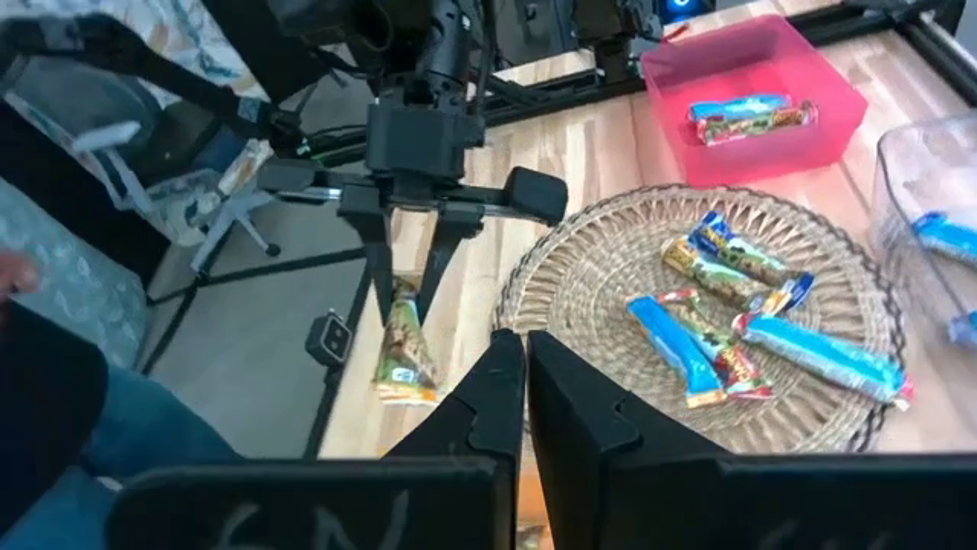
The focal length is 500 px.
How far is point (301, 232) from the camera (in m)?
2.425
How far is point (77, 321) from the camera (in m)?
1.973
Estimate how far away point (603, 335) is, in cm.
50.6
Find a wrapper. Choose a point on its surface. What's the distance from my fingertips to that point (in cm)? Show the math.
Where the fingertips would meet: pixel (533, 355), depth ≈ 10.9 cm
Wrapper: pixel (863, 372), depth ≈ 38.3 cm
Forward = object depth − fingertip depth = 38.3 − 10.9 = 27.4 cm
Right of the fingertips ≈ 28.4 cm
Down from the fingertips ≈ 6.1 cm
Straight-line distance = √(forward² + right² + down²) = √(27.4² + 28.4² + 6.1²) = 39.9 cm
